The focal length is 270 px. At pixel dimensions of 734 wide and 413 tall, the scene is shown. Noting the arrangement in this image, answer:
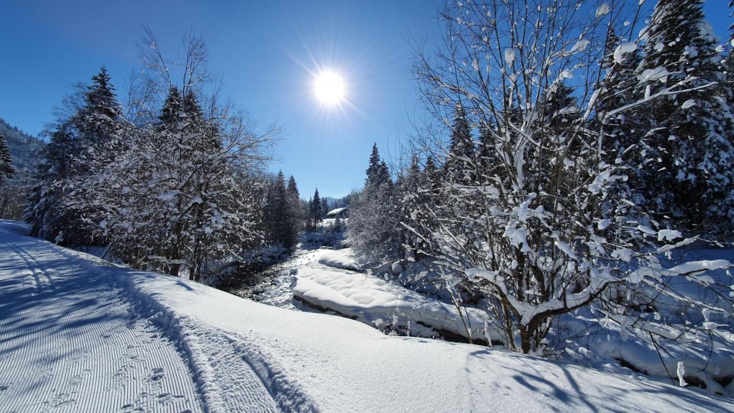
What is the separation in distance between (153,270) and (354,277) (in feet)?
24.9

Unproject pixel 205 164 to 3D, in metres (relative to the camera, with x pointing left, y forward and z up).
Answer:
(4.63, 7.67, 1.21)

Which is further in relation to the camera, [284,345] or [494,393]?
[284,345]

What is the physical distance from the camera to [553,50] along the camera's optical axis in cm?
295

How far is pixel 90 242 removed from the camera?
18.0 metres

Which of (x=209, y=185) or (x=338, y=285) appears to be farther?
(x=338, y=285)

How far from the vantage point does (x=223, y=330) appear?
2752 millimetres

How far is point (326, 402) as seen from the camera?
165cm

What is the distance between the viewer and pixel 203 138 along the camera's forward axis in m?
7.85

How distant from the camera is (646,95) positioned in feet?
7.36

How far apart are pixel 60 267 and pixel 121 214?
65.4 inches

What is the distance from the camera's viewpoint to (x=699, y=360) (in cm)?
523

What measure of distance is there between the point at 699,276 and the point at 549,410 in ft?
5.09

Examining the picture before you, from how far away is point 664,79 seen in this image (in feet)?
7.00

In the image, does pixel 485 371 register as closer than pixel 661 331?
Yes

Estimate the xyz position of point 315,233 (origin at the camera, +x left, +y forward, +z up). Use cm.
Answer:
(1089, 5681, -566)

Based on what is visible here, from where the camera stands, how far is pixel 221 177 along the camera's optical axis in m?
8.20

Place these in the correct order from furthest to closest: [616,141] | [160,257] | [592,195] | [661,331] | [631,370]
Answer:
1. [616,141]
2. [160,257]
3. [631,370]
4. [661,331]
5. [592,195]

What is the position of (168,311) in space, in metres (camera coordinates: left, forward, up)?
(2.36, 3.19, -1.25)

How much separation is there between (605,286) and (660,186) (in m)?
17.8

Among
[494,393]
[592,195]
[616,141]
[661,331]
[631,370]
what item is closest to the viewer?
[494,393]

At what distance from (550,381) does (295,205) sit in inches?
1595

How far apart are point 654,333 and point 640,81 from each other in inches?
83.3
